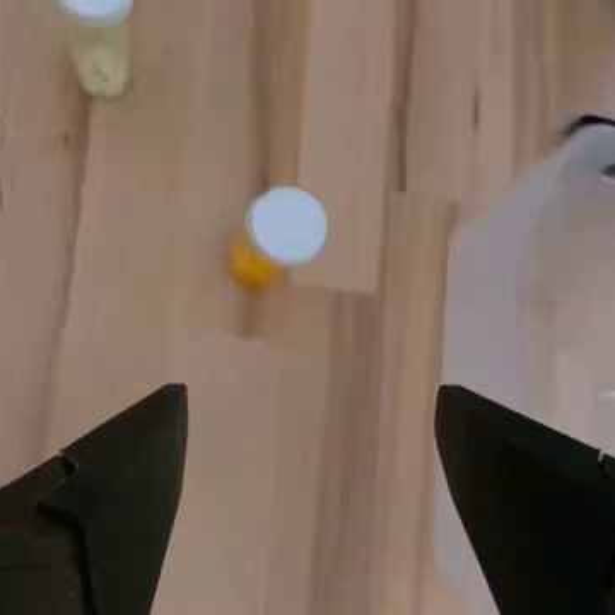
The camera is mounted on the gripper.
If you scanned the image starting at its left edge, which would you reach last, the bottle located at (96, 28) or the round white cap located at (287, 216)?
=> The round white cap.
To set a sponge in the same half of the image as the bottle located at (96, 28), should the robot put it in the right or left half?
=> Left.
